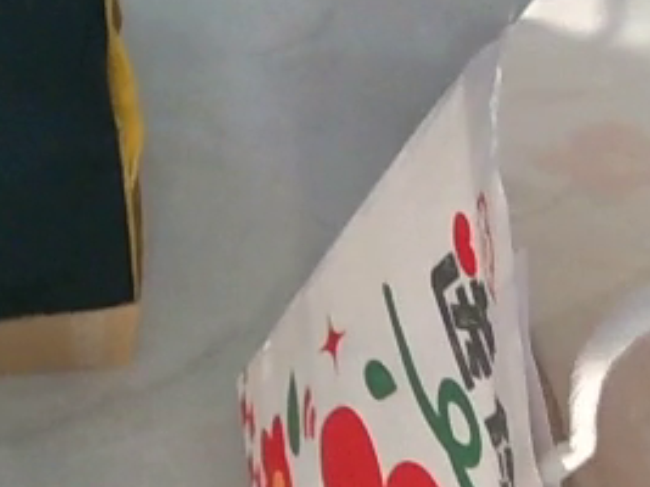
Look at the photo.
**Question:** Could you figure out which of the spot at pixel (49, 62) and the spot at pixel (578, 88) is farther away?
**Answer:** spot at pixel (49, 62)

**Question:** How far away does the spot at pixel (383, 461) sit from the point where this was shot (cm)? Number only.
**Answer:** 19.3

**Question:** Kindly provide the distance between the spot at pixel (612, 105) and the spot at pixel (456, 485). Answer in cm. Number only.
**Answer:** 8.1

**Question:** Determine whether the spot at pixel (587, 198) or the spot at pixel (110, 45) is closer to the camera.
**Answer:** spot at pixel (587, 198)

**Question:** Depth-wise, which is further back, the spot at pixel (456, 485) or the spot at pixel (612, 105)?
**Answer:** spot at pixel (612, 105)

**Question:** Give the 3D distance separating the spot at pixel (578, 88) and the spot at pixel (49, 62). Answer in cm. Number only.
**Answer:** 30.5

